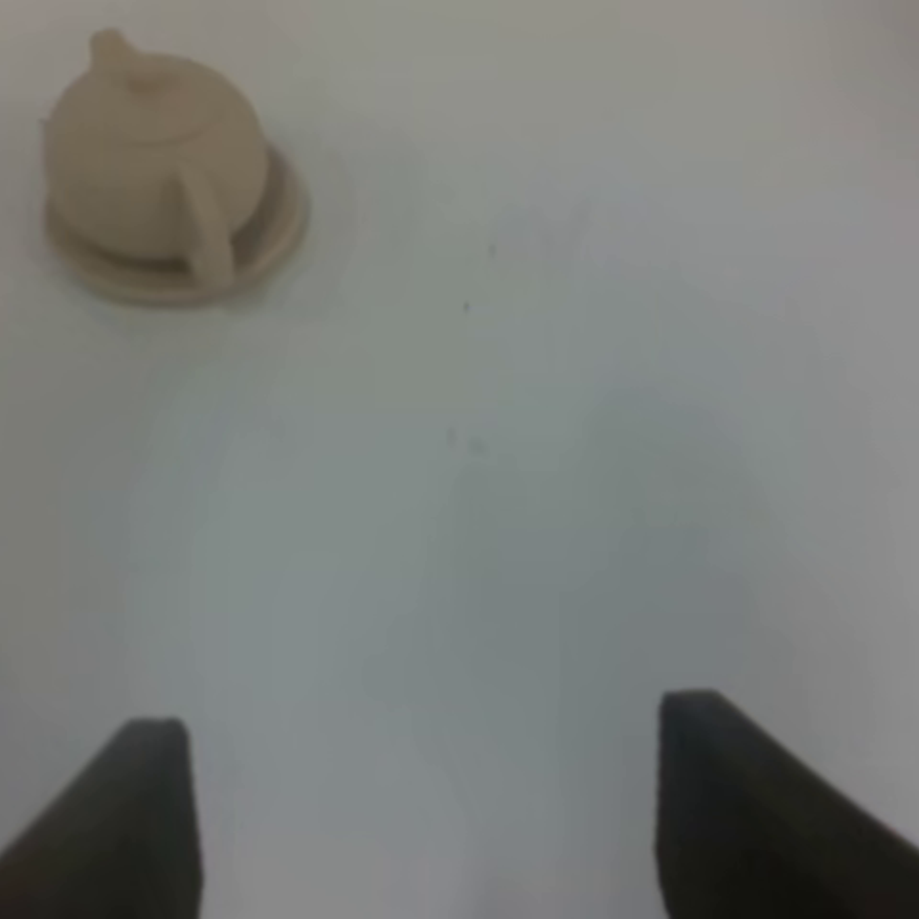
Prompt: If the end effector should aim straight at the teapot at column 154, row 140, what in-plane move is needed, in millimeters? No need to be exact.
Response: For a straight-on approach to the teapot at column 154, row 140, shift the end effector 86 mm left and 20 mm up.

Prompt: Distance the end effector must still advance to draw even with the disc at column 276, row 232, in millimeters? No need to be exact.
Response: Along where the gripper points, the separation between its tips and the disc at column 276, row 232 is 403 mm.

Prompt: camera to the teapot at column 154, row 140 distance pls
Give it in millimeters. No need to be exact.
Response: The camera's distance to the teapot at column 154, row 140 comes out to 439 mm.

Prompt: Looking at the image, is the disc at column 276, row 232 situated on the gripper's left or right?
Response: In this image, the disc at column 276, row 232 sits on the gripper's left.

